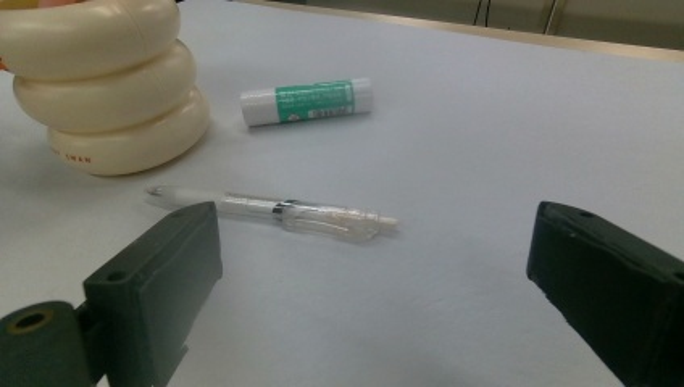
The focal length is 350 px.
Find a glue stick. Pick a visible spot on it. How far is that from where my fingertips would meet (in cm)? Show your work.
Where the fingertips would meet: pixel (369, 213), depth: about 11.2 cm
Glue stick: pixel (307, 102), depth: about 25.3 cm
Ahead = object depth - fingertip depth = 25.3 - 11.2 = 14.1 cm
Right of the fingertips: about -3.3 cm
Down from the fingertips: about -7.2 cm
Distance = sqrt(ahead^2 + right^2 + down^2) = sqrt(14.1^2 + (-3.3)^2 + (-7.2)^2) = 16.2 cm
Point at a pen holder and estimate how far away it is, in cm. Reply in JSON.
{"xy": [104, 79], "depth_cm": 18.7}
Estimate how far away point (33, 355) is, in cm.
5.0
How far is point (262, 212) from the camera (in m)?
0.19
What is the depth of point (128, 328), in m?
0.06
